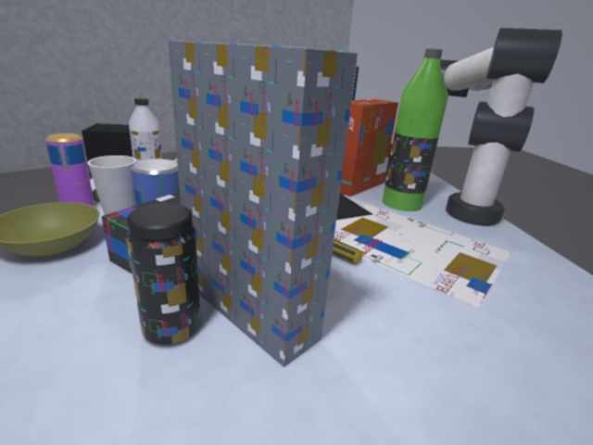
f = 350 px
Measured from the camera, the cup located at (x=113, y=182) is 59.2 centimetres away.
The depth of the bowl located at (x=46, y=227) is 56.1 centimetres.
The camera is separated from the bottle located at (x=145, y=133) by 81.7 centimetres.
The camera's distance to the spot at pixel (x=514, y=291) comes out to 50.6 centimetres.
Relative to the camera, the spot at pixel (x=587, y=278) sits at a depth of 55.2 centimetres.
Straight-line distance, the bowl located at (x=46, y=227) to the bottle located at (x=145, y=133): 33.7 centimetres.
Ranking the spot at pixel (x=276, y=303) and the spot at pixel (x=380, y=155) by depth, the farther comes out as the spot at pixel (x=380, y=155).
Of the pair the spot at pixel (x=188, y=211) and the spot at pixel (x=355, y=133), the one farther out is the spot at pixel (x=355, y=133).
